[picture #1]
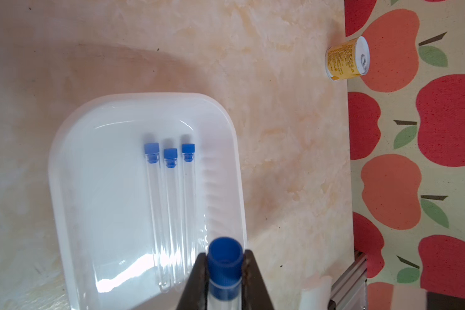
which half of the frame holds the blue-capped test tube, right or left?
left
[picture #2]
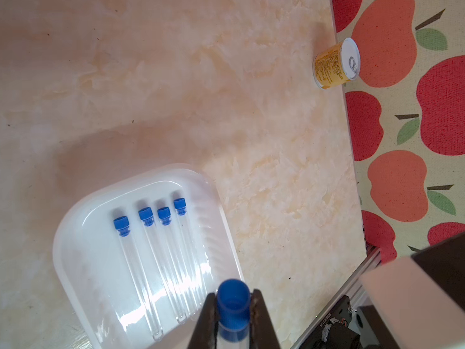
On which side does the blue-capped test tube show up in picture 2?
left
